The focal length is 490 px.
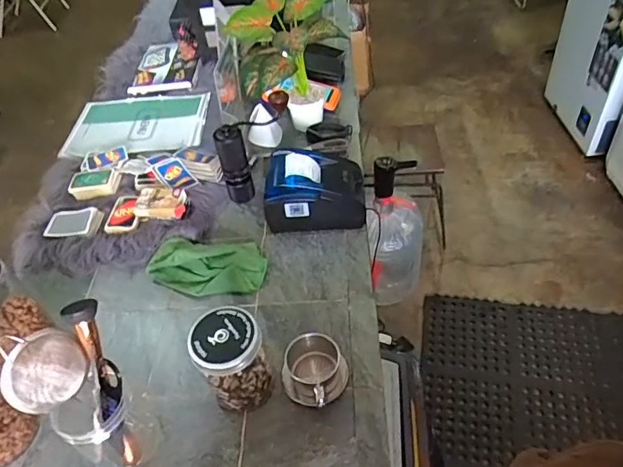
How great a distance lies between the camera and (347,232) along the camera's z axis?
890 mm

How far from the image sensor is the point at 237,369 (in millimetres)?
597

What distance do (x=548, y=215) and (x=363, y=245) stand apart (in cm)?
173.3

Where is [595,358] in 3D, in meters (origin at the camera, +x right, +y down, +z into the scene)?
(1.020, 0.449, 1.761)

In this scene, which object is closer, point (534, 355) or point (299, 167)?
point (299, 167)

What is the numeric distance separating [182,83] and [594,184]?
7.018 feet

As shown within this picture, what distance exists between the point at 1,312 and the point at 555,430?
5.228 feet

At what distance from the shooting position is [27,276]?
0.917 meters

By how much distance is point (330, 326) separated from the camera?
0.756 meters

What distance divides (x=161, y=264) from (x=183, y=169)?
0.248 metres

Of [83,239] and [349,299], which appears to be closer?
[349,299]

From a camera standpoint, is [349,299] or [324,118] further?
[324,118]

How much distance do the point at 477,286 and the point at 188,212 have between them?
4.715 ft

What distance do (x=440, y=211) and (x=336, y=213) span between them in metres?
1.342

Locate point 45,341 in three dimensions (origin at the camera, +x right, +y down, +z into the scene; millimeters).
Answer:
(-304, 124, 561)

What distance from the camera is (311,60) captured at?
1257 millimetres

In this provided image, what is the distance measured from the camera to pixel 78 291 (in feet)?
2.891

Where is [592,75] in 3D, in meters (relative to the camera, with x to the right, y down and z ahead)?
(1.392, -0.784, 2.425)

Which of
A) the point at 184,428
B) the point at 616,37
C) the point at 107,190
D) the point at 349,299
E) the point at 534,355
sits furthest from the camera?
the point at 616,37

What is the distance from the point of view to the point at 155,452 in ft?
2.148

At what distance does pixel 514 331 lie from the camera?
1855 mm

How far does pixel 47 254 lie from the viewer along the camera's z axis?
91.1cm

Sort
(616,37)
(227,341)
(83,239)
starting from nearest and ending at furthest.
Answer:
(227,341), (83,239), (616,37)
